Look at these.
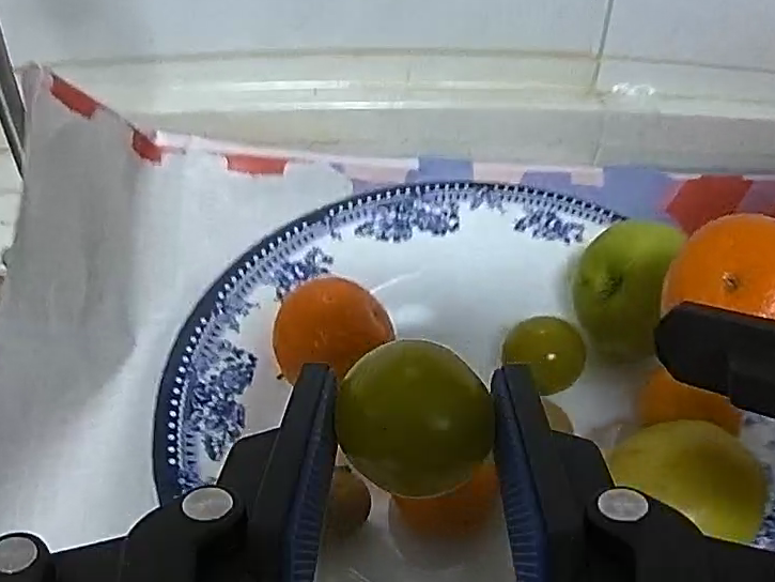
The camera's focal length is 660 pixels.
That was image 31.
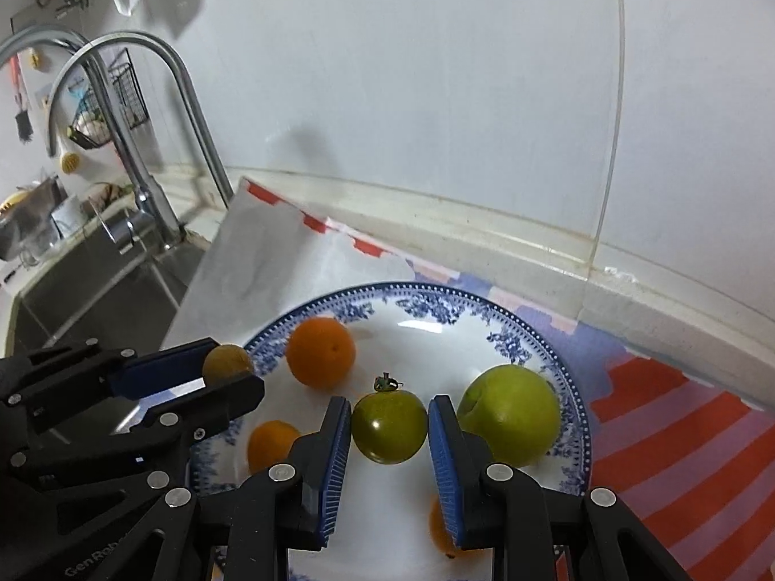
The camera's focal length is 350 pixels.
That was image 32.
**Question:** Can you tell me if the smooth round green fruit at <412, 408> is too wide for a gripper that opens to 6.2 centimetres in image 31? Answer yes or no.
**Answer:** no

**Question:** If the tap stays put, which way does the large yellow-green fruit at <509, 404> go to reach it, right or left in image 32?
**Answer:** left

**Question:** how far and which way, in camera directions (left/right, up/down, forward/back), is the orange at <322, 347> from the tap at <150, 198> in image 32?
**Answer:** 28.0 centimetres to the right; 17.0 centimetres down; 18.3 centimetres back

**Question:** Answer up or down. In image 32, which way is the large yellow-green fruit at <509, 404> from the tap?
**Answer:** down

